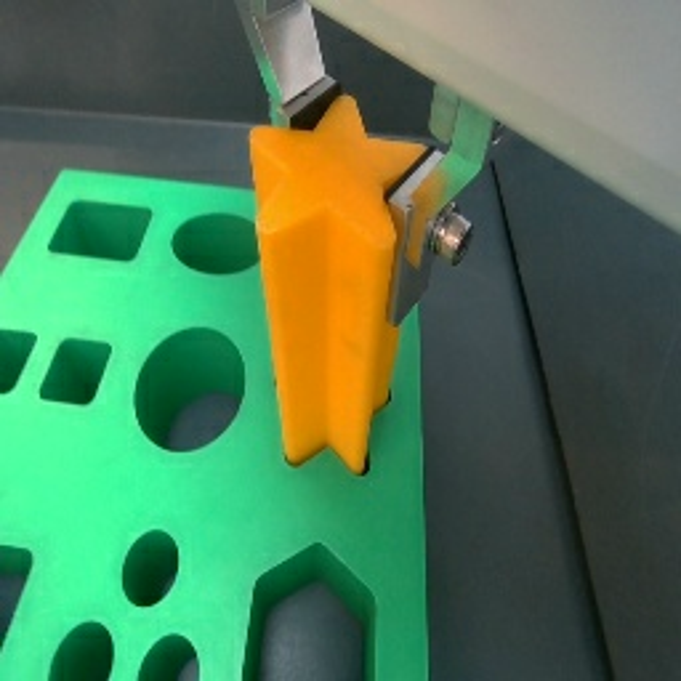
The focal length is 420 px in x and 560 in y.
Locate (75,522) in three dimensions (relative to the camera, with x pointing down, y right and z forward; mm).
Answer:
(57, -107, 172)

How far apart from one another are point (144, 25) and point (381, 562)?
1.195 ft

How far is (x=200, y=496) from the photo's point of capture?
18.0cm

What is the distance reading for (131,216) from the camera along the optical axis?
26.1 centimetres

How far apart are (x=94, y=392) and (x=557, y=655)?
0.27 metres

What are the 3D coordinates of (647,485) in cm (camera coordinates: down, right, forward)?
(5.6, 16.1, 21.0)

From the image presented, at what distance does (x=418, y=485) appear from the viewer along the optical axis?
0.19m

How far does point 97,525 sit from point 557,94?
0.630 feet

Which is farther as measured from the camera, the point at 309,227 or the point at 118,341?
the point at 118,341

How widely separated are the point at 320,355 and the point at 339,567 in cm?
7.4

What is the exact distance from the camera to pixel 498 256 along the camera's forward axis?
1.077 feet

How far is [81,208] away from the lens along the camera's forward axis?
0.26 m

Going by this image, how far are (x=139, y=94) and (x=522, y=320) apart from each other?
0.36m

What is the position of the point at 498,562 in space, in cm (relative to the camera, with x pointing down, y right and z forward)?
(9.0, 9.0, 22.3)

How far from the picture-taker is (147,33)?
34.8 centimetres

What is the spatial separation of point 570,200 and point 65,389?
338 mm

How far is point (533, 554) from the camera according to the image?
0.740 feet

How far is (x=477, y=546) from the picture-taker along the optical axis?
0.23 metres

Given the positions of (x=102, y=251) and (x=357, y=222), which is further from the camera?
(x=102, y=251)

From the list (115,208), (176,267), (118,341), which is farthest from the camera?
(115,208)

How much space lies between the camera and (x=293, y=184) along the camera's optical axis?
115mm

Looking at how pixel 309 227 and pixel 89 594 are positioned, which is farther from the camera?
pixel 89 594

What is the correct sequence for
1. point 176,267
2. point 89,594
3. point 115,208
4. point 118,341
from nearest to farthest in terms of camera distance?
point 89,594 → point 118,341 → point 176,267 → point 115,208
